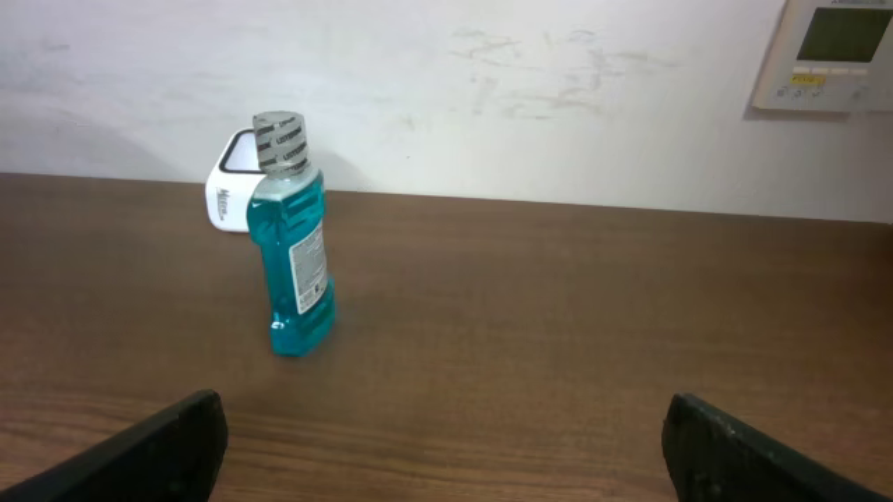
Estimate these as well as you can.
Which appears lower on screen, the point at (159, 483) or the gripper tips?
The point at (159, 483) is lower in the image.
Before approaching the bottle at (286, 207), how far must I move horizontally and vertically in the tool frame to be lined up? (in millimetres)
In the tool frame, pointing the fingers straight at the bottle at (286, 207) calls for a shift of 100 mm to the left and 23 mm down.
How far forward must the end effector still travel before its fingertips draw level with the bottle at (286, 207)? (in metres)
Roughly 0.200 m.
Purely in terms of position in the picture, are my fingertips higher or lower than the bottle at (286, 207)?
In the picture, the fingertips appear lower than the bottle at (286, 207).
